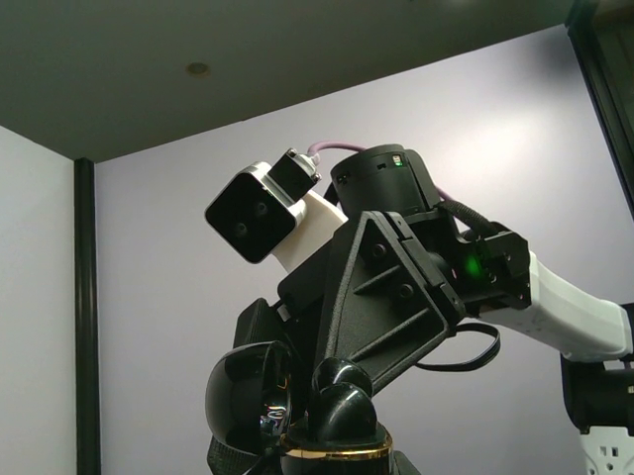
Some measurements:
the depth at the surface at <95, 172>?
The surface at <95, 172> sits about 968 mm away.

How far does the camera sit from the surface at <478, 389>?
The depth is 670 mm.

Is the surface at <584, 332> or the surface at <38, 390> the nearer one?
It looks like the surface at <584, 332> is nearer.

